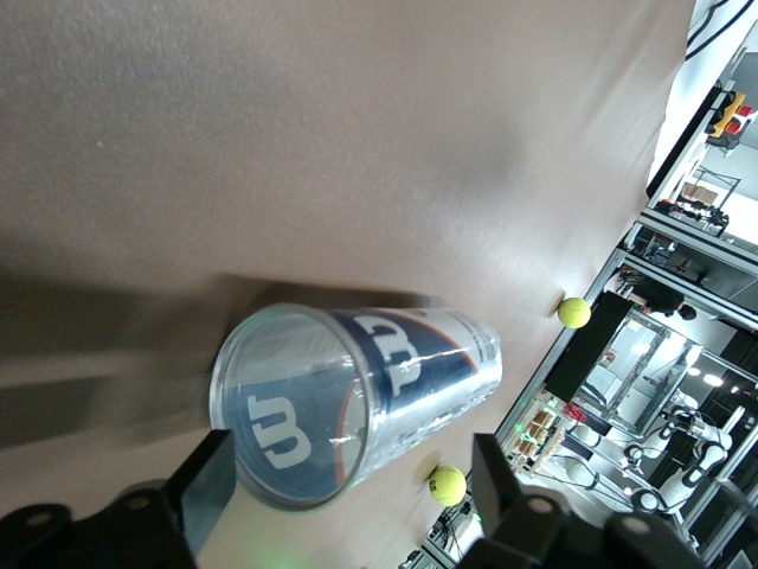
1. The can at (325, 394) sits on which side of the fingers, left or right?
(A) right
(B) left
(B)
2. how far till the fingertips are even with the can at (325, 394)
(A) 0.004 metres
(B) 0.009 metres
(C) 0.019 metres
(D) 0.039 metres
(D)
